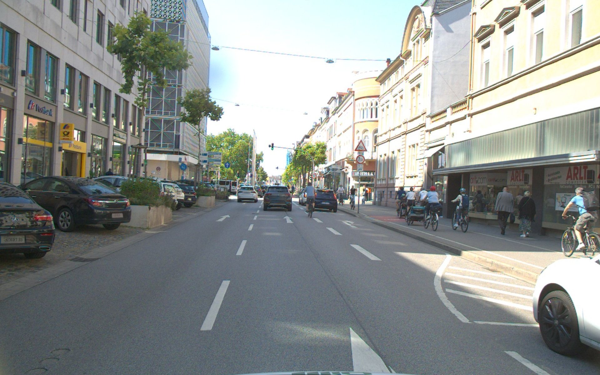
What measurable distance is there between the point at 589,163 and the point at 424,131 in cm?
1891

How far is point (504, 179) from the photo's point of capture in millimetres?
24366

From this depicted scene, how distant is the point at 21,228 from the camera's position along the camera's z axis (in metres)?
8.80

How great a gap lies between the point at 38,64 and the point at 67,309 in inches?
1003

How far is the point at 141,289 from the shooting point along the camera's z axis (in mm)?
7476

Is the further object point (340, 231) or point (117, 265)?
point (340, 231)

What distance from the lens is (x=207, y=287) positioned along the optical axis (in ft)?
25.2

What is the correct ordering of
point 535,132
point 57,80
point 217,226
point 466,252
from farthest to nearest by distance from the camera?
1. point 57,80
2. point 535,132
3. point 217,226
4. point 466,252

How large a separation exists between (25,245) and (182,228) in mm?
8725

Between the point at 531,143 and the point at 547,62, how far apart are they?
9.98ft

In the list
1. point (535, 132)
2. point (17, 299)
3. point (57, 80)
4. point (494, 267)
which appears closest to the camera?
point (17, 299)

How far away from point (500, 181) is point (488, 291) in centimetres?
1730

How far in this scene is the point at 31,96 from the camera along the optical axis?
88.2 ft

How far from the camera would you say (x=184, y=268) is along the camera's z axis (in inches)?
369

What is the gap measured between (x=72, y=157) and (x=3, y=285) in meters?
28.6

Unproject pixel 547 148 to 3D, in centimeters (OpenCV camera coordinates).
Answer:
(933, -133, 1937)

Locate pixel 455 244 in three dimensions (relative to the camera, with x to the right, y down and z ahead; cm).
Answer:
(451, 172, 1507)

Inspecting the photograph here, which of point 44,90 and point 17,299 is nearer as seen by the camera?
point 17,299

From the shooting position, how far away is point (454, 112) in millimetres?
29860

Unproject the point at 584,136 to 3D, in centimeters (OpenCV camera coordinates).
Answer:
(932, -151, 1680)

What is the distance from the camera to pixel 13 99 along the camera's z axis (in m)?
25.1

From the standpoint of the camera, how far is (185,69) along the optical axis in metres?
18.5
